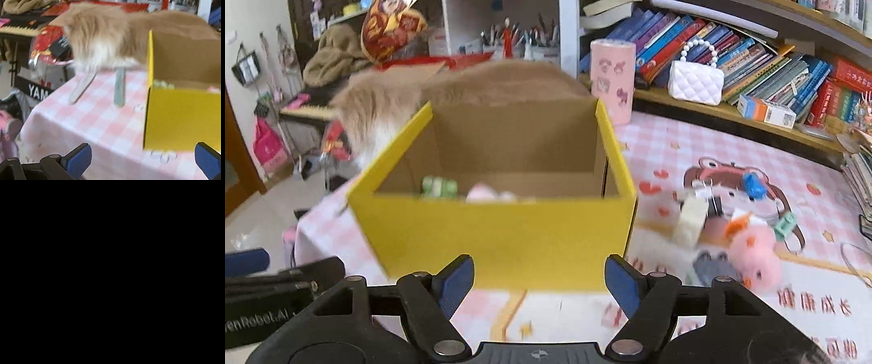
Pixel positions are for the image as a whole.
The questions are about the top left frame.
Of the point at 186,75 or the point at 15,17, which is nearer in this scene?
the point at 186,75

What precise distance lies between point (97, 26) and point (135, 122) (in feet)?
0.793

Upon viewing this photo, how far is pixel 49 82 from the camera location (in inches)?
45.24

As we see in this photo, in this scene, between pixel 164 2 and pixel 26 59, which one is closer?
pixel 164 2

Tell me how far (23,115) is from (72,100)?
974 millimetres

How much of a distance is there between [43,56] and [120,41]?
11.42 inches

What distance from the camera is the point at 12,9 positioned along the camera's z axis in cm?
96.5

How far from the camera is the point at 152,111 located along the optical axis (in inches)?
9.37

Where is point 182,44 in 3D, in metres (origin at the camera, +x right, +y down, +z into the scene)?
(0.150, -0.099, 0.387)

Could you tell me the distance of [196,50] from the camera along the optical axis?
388 millimetres

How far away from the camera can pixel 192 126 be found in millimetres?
241

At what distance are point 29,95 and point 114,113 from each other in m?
1.003

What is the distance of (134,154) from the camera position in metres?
0.280

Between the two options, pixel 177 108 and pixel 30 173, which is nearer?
pixel 30 173

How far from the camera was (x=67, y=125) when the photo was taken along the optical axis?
336 millimetres

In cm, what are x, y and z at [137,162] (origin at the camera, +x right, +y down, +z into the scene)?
(3.7, 10.6, 27.1)

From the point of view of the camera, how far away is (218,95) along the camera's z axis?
0.206m
